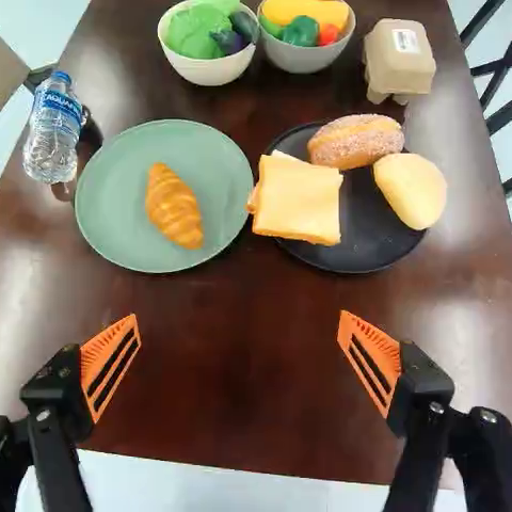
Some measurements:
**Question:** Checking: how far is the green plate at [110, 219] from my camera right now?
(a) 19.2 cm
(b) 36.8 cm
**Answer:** b

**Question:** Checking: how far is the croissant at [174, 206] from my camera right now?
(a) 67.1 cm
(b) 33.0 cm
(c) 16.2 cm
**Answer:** b

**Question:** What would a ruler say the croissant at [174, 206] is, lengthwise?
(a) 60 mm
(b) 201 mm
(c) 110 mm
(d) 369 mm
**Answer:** c

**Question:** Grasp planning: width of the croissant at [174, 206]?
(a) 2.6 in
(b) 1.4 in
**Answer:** a

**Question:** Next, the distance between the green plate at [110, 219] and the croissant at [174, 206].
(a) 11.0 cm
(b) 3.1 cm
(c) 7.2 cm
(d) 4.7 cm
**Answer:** a

